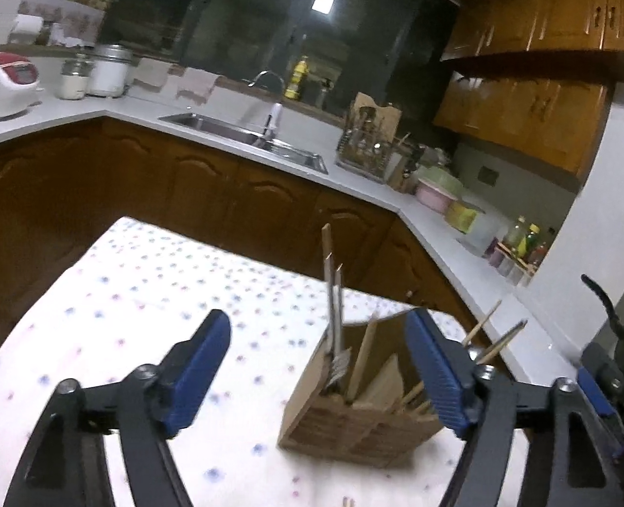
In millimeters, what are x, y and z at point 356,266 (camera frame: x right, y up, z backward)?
(216, -64, -1440)

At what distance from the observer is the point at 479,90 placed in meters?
1.26

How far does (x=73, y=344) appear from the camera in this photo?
10.12 inches

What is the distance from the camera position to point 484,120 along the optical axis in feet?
3.91

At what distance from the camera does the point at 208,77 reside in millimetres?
1424

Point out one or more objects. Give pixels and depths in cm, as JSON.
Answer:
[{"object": "fork", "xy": [334, 319], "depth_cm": 22.2}, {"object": "sink", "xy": [243, 134], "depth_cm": 147.9}, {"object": "dotted tablecloth", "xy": [136, 304], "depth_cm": 36.0}, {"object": "wooden utensil holder", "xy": [359, 411], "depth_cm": 23.2}]

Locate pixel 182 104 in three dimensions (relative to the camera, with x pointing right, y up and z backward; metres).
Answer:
(-0.769, 0.869, -1.497)

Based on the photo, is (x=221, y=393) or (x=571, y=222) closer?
(x=221, y=393)

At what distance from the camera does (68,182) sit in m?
0.94

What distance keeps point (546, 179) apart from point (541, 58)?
57.0 cm

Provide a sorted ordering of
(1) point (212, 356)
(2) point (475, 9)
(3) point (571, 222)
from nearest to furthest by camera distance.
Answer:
(1) point (212, 356)
(3) point (571, 222)
(2) point (475, 9)

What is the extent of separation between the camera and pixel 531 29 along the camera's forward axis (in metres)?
0.72

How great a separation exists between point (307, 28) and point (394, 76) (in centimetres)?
64.1

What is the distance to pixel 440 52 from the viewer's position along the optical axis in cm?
157.0

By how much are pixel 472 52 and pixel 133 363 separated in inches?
71.62

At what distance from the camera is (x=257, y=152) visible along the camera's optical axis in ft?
3.85

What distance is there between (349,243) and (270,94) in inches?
37.53

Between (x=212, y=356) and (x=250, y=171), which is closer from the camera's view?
(x=212, y=356)
